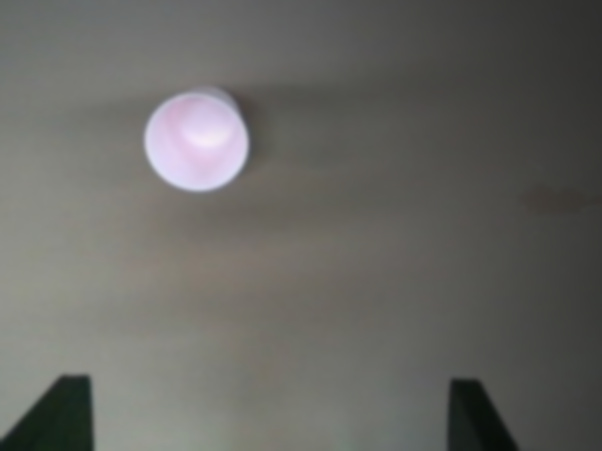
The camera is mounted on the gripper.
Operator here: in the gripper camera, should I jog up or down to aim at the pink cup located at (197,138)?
up

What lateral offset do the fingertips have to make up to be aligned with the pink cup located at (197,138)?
left 9.1 centimeters

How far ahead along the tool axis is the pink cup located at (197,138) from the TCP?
37.4 centimeters

